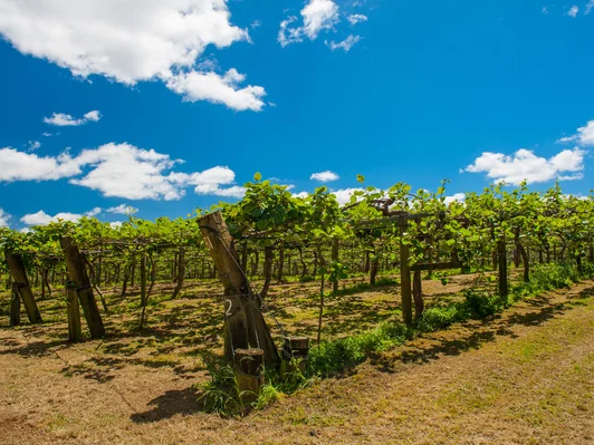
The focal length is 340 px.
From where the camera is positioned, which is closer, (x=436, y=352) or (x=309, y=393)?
(x=309, y=393)

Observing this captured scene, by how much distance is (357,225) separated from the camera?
24.7 feet

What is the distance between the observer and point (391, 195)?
26.6 feet

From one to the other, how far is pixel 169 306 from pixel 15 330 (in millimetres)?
5058

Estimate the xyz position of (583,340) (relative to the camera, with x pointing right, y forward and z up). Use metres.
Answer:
(5.57, 6.71, -2.30)

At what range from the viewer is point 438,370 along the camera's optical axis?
5.51m

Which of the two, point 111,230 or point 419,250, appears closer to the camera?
point 419,250

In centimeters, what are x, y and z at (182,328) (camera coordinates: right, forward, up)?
(-334, 999, -310)

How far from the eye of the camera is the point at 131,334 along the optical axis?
9.59m

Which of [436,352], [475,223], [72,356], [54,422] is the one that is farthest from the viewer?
[475,223]

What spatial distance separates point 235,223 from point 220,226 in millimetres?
440

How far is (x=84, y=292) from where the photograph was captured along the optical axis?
361 inches

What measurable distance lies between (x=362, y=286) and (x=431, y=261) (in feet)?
28.8

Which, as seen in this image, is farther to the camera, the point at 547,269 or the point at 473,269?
the point at 547,269

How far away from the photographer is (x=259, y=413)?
4351 millimetres

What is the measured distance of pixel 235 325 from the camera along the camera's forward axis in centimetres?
545

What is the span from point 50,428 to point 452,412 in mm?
4908

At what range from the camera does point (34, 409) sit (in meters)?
4.72

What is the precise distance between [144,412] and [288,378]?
2004 mm

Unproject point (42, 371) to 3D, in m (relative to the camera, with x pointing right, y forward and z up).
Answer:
(-4.81, 6.46, -2.83)

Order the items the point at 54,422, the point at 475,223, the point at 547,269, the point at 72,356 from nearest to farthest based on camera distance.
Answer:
the point at 54,422 → the point at 72,356 → the point at 475,223 → the point at 547,269

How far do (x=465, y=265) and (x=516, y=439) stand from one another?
14.8ft

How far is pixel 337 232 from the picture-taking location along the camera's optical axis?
5.73 m
